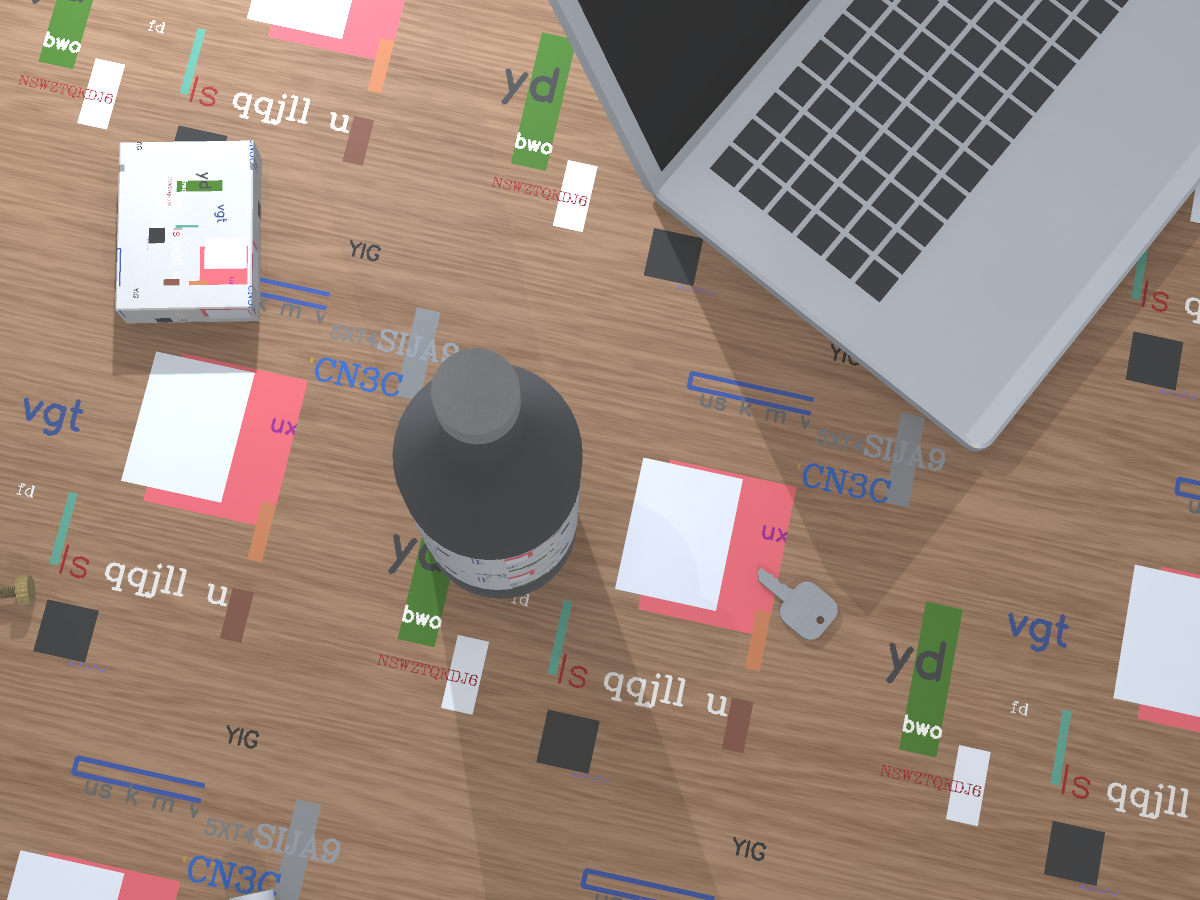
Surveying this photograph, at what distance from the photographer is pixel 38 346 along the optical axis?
91.8cm

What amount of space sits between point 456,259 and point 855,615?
27.2 centimetres

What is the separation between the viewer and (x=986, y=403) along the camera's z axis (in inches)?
35.91

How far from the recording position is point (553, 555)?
81.9 centimetres

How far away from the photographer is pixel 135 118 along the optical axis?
94.2cm

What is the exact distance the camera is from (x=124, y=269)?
89.9 centimetres

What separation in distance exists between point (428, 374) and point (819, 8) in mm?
281

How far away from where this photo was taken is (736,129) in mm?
936

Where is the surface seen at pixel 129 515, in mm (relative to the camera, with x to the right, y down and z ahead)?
(-235, 33, 903)

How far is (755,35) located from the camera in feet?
3.02

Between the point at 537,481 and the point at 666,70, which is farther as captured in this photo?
the point at 666,70

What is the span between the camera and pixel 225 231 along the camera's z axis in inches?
35.60

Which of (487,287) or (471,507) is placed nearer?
(471,507)

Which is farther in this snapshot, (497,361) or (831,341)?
(831,341)

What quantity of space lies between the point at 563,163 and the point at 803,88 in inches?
5.14

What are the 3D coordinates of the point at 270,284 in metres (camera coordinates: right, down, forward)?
(-0.169, -0.085, 0.927)

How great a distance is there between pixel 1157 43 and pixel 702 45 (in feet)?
0.82
